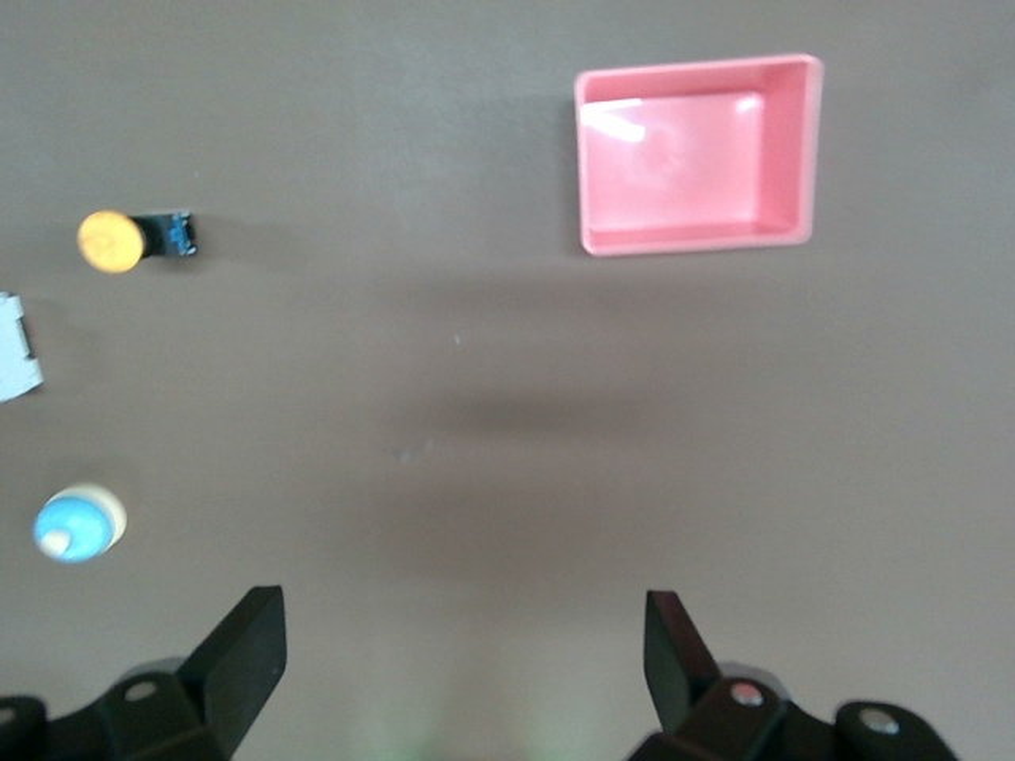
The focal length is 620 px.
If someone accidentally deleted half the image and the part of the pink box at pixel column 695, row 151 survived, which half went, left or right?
left

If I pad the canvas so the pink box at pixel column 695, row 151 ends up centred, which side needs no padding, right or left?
left

